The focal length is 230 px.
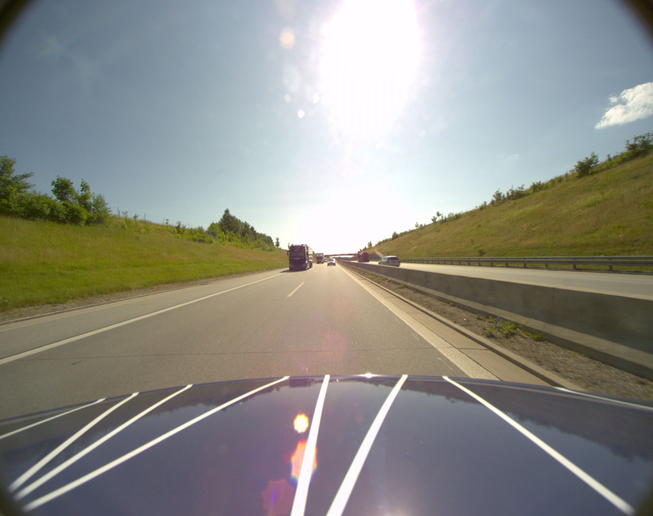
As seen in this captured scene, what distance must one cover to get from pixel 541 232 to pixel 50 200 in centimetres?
4658

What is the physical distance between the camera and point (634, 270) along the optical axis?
13.2 meters

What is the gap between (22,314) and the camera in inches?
313

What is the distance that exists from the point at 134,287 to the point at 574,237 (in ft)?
113

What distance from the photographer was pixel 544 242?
2281 centimetres

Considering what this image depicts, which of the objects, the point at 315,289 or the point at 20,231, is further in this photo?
the point at 20,231

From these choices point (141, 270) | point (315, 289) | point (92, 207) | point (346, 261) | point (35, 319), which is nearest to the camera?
point (35, 319)

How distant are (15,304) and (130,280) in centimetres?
573

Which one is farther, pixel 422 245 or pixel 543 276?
pixel 422 245

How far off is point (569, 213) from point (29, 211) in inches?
1973

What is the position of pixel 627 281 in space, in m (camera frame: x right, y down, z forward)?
(13.81, 0.96, 10.55)

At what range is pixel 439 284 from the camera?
7603mm

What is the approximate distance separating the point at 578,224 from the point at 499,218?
23.1 m

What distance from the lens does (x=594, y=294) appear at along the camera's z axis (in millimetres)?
7762

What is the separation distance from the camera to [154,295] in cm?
1243

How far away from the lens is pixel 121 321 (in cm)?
685

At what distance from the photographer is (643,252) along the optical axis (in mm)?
14601

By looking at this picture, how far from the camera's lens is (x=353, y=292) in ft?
35.8

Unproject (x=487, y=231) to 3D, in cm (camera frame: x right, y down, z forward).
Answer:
(2730, -489, 3925)

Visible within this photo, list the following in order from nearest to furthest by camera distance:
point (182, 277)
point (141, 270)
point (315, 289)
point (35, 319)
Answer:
point (35, 319)
point (315, 289)
point (141, 270)
point (182, 277)

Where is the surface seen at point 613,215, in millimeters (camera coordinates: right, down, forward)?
(25795, -4074, 20696)

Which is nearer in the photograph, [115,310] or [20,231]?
[115,310]

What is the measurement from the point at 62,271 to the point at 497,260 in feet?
106
